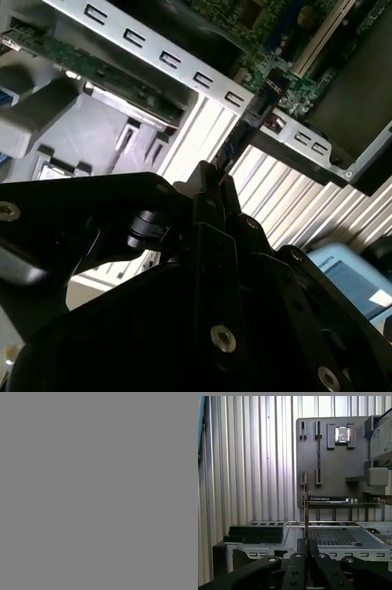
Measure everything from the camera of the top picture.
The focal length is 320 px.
- camera range to the teach pendant @ (353, 282): 48 centimeters
- camera range to the ram @ (241, 137): 15 centimeters
- camera range to the spot at pixel (234, 262): 9 centimeters
- camera range to the spot at pixel (231, 273): 8 centimeters
